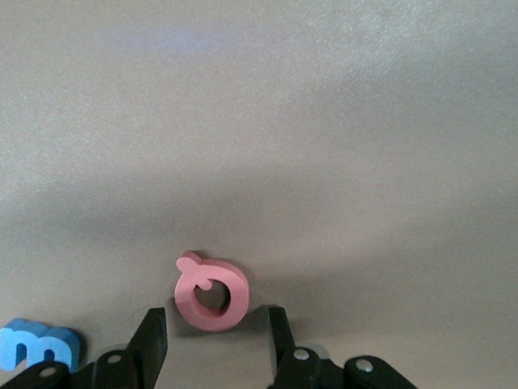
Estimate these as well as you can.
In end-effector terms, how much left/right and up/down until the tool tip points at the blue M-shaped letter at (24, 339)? left: 90 millimeters, then down: 7 millimeters
